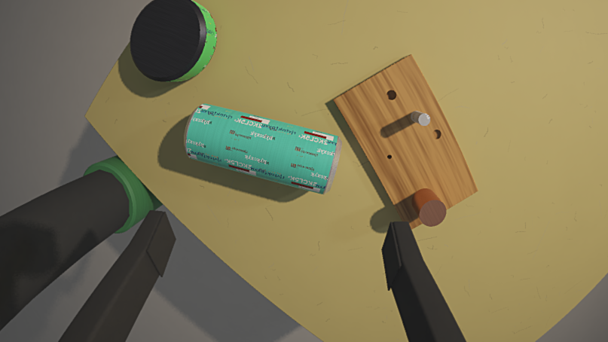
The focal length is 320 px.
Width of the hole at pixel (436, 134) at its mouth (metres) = 0.009
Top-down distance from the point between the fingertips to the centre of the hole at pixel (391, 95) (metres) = 0.085
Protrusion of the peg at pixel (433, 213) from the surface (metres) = 0.033
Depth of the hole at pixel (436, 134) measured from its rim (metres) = 0.003
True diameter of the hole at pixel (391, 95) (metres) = 0.009
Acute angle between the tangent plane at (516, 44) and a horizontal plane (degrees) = 0
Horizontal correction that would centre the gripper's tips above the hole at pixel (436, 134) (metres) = 0.117
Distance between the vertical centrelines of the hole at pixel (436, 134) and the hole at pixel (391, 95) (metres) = 0.057
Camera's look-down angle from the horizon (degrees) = 74
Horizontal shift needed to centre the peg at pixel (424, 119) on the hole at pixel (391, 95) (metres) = 0.030
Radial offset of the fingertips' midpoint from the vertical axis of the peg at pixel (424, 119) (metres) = 0.099
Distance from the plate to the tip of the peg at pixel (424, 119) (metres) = 0.030
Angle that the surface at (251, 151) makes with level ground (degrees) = 3
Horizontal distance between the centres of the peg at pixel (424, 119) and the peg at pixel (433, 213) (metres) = 0.083
